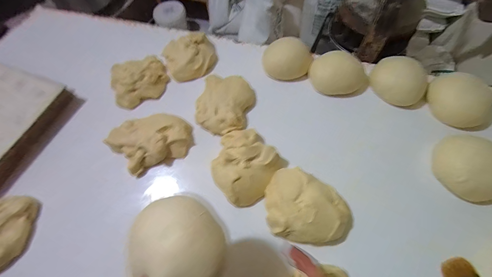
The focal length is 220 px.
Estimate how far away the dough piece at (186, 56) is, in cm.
80.0
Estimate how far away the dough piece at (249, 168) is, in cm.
60.2
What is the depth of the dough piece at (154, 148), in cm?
65.4
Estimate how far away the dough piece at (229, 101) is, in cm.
70.7
